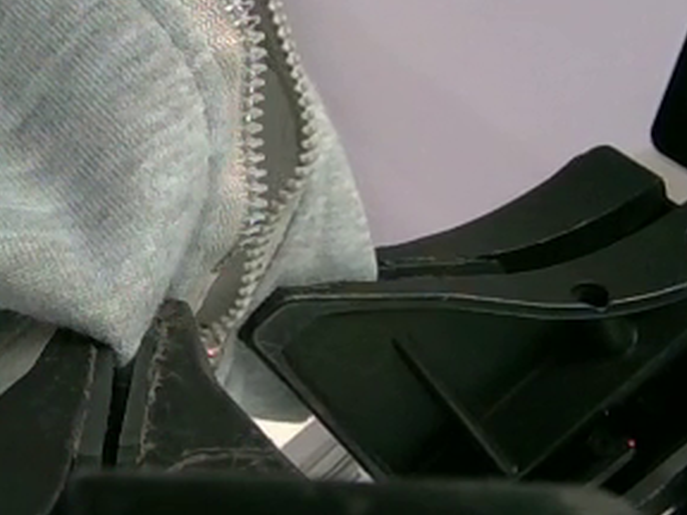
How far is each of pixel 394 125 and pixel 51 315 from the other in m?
0.58

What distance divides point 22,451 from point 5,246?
1.89 inches

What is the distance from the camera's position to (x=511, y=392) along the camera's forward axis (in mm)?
208

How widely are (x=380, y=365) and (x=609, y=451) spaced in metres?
0.05

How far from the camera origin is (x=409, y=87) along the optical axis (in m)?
0.68

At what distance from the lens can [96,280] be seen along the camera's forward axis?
0.405 ft

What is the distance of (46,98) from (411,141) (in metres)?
0.56

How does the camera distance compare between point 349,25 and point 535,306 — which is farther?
point 349,25

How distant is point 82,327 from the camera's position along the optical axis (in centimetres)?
12.2

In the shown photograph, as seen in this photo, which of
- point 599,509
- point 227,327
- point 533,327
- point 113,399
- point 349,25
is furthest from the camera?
point 349,25

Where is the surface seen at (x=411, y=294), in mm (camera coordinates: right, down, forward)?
(13, 7, 192)

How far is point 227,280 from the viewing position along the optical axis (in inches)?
6.29

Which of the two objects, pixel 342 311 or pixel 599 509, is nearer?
pixel 599 509

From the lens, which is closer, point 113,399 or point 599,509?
point 599,509

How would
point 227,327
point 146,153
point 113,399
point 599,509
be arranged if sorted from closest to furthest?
1. point 599,509
2. point 113,399
3. point 146,153
4. point 227,327

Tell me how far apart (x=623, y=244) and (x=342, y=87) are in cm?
49.3

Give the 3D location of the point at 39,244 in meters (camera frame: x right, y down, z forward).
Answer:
(-0.041, -0.002, 0.124)

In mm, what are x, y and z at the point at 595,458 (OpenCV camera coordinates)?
(51, 41, 209)

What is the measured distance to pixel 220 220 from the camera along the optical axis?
5.88 inches

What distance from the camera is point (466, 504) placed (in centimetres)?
3.5

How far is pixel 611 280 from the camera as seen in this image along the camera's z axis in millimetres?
207

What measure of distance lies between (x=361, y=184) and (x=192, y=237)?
0.57 metres

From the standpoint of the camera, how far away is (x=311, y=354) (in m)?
0.19
